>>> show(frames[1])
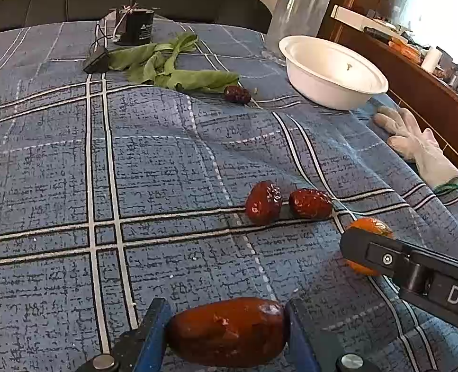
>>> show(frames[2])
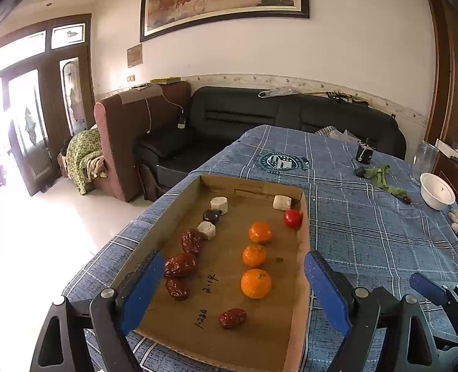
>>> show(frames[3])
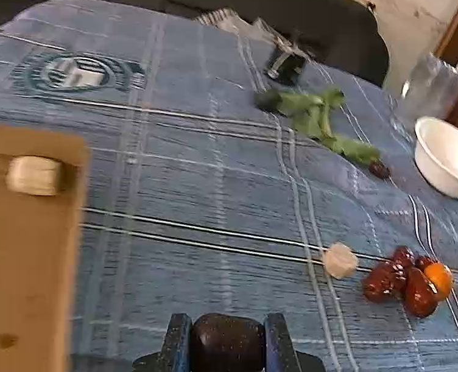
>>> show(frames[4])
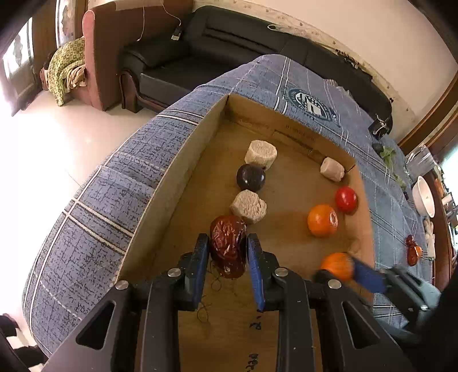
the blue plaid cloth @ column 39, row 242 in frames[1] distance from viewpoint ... 12.9 centimetres
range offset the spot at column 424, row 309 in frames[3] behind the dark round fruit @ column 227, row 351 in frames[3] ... 16.1 centimetres
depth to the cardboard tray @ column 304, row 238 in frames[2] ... 24.9 centimetres
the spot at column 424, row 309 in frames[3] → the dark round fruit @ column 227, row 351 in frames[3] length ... 23.3 centimetres
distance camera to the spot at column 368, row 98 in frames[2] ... 117.3 centimetres
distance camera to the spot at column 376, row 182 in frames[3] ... 41.1 centimetres
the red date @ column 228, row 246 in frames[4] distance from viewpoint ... 10.8 centimetres
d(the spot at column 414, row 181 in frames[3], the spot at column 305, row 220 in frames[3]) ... 23.2 centimetres
